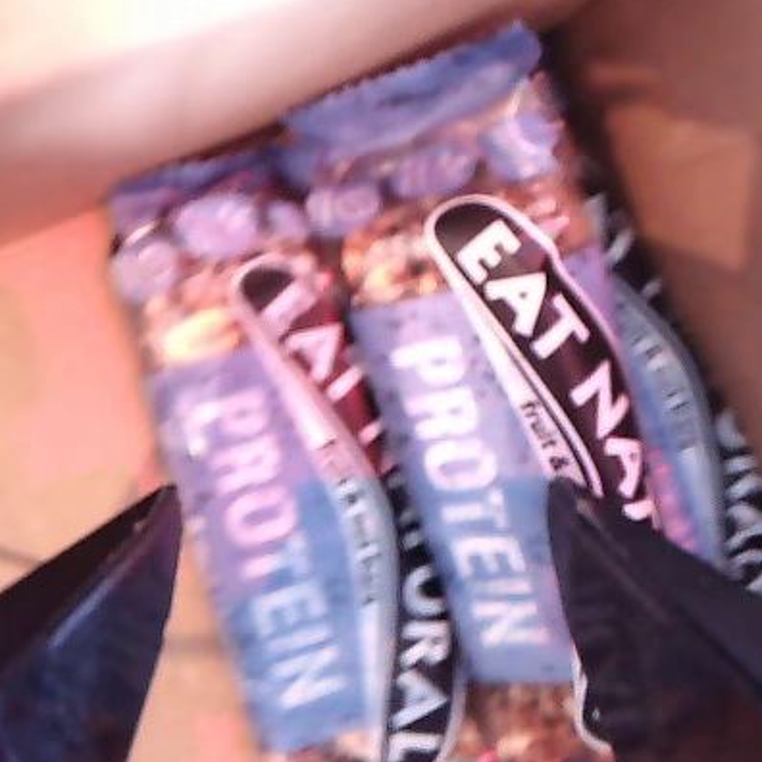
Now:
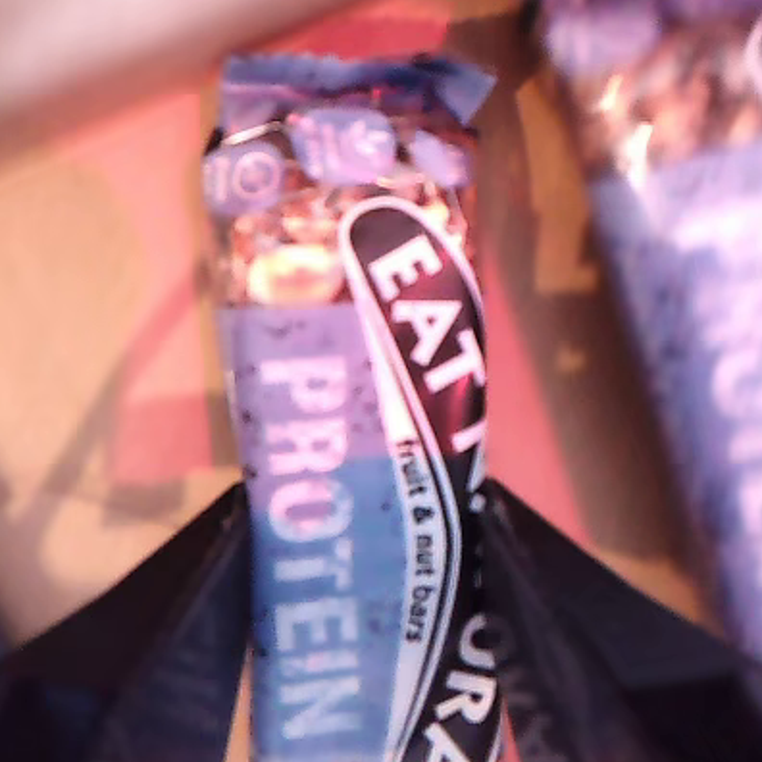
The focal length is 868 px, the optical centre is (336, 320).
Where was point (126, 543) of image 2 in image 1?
hidden
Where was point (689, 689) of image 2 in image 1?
on the gripper
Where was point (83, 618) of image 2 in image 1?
on the gripper
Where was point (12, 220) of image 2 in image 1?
out of view
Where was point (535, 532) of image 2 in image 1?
on the gripper
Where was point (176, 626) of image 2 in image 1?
on the gripper
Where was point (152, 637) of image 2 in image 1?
on the gripper
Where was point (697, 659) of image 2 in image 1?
on the gripper
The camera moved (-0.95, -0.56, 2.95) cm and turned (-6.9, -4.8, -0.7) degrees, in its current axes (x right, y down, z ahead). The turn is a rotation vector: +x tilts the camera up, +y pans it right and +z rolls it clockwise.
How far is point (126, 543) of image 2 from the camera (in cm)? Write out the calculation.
Same point in image 1: hidden, so can't triangulate
Estimated depth ≈ 14.1 cm
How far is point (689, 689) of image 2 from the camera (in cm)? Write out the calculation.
Same point in image 1: it moves with the camera, so can't triangulate
Estimated depth ≈ 6.5 cm
